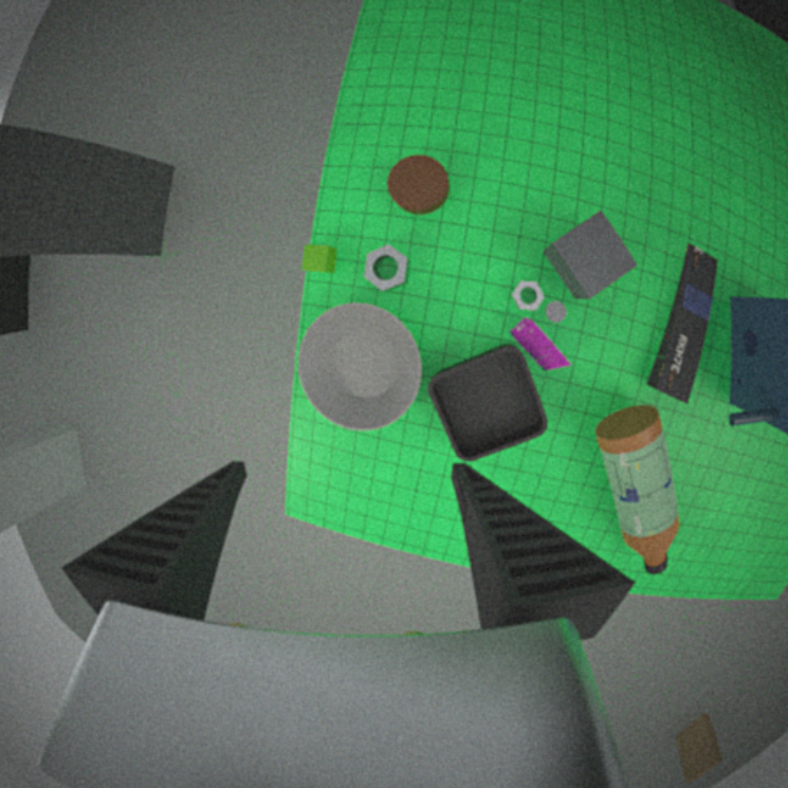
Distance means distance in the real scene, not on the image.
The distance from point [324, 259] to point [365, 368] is 11.8 centimeters.
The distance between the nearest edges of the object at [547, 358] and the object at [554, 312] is 1.7 centimeters.
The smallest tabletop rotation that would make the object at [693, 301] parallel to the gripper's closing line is 75 degrees.
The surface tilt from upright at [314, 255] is 90 degrees.
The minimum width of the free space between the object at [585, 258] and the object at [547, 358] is 4.9 centimeters.
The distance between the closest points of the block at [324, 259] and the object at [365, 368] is 3.8 centimeters.
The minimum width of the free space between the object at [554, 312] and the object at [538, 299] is 0.9 centimeters.
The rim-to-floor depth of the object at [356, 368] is 2.7 centimeters.
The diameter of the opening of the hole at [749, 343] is 2.6 centimeters.
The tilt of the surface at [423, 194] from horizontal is 0 degrees.
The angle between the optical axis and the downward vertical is 19 degrees.
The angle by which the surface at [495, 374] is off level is 0 degrees.
